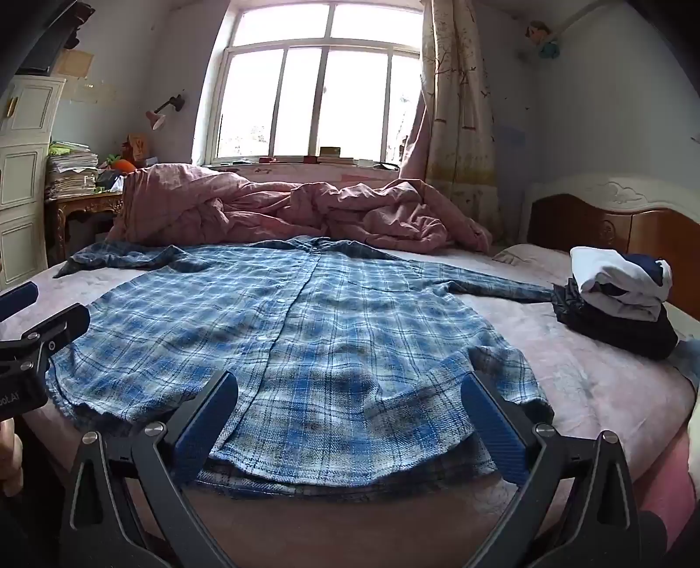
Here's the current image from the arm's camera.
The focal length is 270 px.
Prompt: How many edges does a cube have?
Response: Twelve edges

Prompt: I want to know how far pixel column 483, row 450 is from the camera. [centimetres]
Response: 14.4

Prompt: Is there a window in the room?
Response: Yes, there is.

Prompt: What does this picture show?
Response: A blue plaid shirt is spread out on a bed in a bedroom, with a pile of folded clothes to the right, a rumpled pink cover behind it and gripper jaws in the foreground.

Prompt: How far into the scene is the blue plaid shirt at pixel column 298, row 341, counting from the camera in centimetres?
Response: 28.2

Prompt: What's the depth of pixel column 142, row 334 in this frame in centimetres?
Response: 23.8

